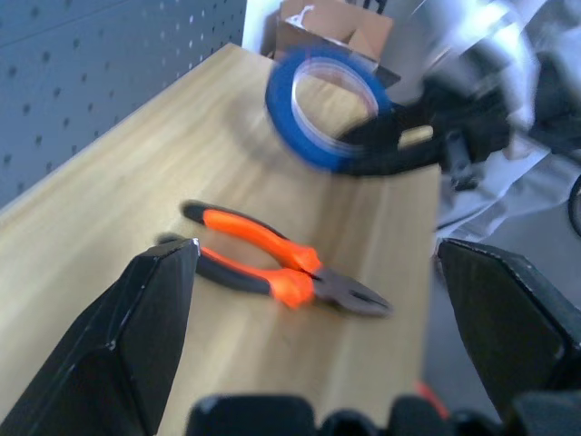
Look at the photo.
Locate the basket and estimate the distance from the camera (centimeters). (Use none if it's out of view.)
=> none
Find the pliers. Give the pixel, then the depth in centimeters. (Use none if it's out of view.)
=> (x=291, y=285), 22.7 cm
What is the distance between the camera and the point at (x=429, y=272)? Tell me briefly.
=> 27.4 cm.
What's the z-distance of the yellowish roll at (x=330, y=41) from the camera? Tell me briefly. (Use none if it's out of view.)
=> none
